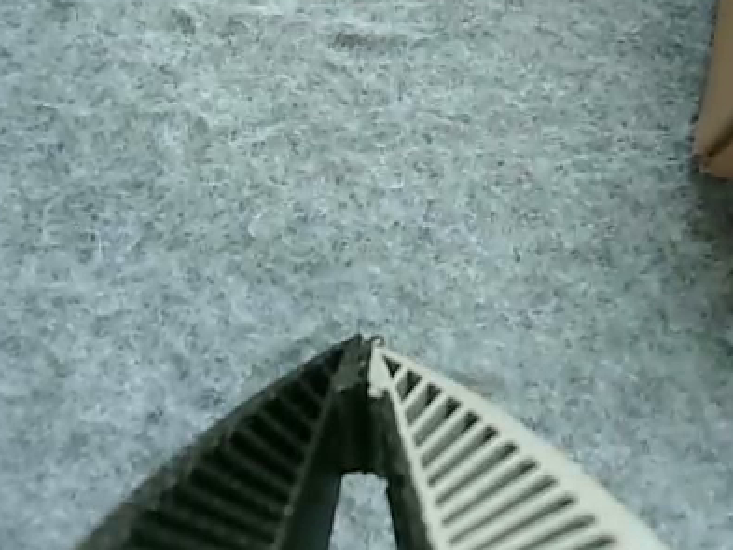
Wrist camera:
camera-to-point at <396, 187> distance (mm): 166
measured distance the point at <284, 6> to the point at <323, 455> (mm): 107
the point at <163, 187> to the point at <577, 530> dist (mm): 112
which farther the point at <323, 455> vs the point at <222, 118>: point at <222, 118>
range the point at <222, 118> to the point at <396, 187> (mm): 38
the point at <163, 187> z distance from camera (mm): 169
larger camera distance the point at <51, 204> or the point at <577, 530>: point at <51, 204>
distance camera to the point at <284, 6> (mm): 176
